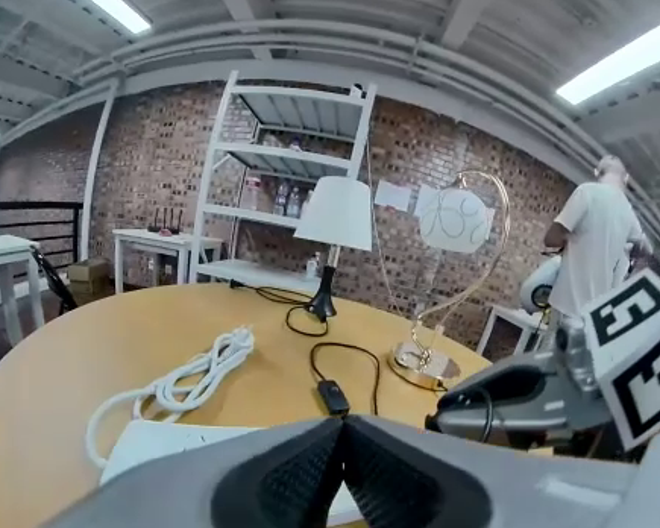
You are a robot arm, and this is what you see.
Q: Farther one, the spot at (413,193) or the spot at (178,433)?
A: spot at (413,193)
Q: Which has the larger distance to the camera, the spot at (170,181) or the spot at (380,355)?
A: spot at (170,181)
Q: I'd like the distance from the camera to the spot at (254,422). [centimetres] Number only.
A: 20.4
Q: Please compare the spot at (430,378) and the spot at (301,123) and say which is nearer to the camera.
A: spot at (430,378)
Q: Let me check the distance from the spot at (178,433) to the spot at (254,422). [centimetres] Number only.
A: 8.5
